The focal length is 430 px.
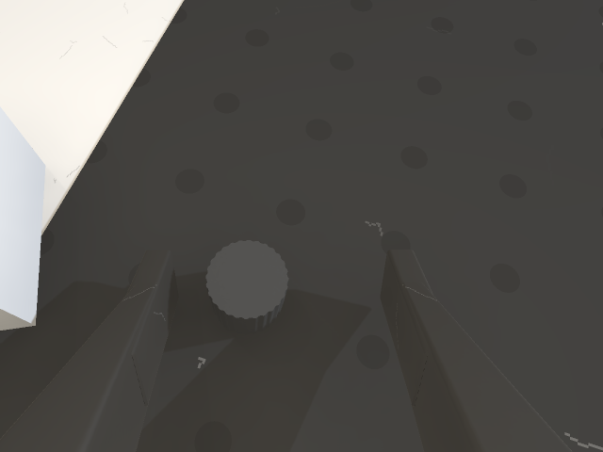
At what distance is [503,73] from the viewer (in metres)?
0.193

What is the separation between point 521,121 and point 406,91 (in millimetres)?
48

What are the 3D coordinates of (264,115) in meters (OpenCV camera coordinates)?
(-0.015, -0.044, 0.170)

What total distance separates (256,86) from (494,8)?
0.123 meters

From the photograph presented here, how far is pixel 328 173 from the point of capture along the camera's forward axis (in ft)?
0.531

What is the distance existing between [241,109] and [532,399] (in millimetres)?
140

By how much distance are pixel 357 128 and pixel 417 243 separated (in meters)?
0.051

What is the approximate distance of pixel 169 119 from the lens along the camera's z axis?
0.539 feet

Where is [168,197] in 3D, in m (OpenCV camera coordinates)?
(-0.047, -0.010, 0.150)

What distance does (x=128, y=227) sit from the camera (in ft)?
0.473

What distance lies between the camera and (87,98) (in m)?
0.166

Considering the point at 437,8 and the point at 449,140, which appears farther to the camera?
the point at 437,8

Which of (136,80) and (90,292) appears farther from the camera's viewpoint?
(136,80)

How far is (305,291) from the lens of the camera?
142 millimetres

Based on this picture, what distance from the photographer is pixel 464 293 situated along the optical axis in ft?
0.485

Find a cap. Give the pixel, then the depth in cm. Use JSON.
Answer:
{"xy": [247, 286], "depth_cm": 11.8}

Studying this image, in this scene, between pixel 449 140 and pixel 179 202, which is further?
pixel 449 140

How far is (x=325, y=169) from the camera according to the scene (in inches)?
6.39
